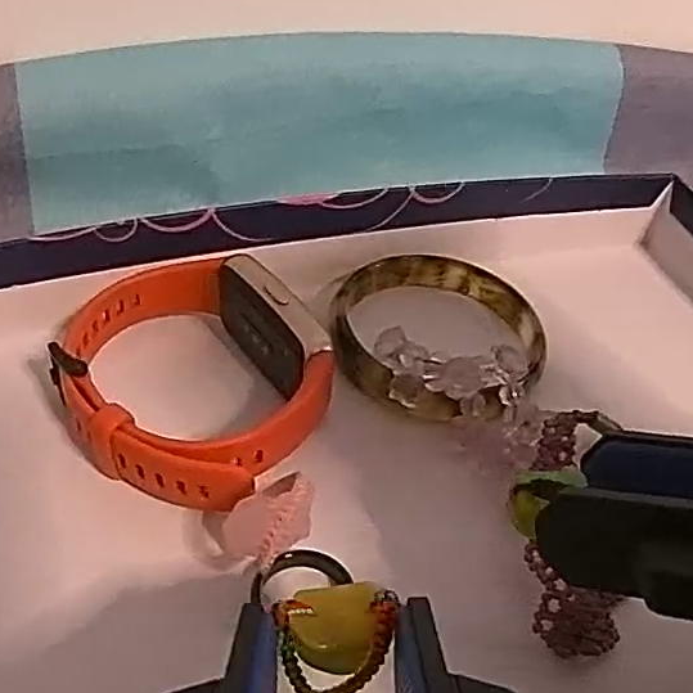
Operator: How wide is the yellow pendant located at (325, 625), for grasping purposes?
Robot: About 1.4 cm.
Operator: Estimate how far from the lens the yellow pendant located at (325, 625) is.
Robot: Around 12.2 cm.
